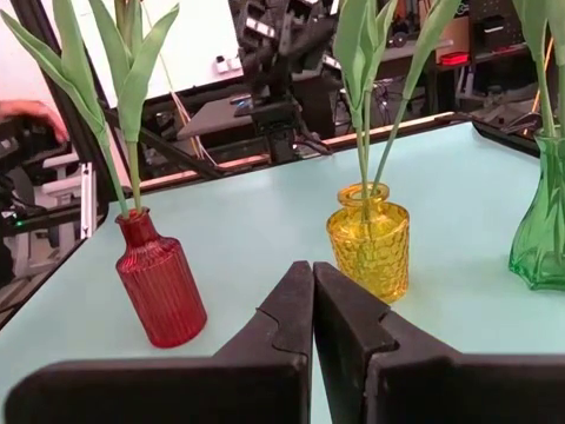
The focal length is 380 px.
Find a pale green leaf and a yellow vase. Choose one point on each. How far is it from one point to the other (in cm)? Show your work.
Pale green leaf: at (131, 98), depth ≈ 27.7 cm
Yellow vase: at (370, 237), depth ≈ 31.5 cm
Gap across the image ≈ 20.9 cm
Depth gap = 31.5 - 27.7 = 3.8 cm
Straight-line distance = √(gap across the image² + depth gap²) = √(20.9² + 3.8²) = 21.2 cm
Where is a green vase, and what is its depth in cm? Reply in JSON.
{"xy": [554, 253], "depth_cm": 30.6}
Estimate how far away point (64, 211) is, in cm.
80.3
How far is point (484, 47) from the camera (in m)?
2.14
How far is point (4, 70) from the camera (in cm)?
276.1
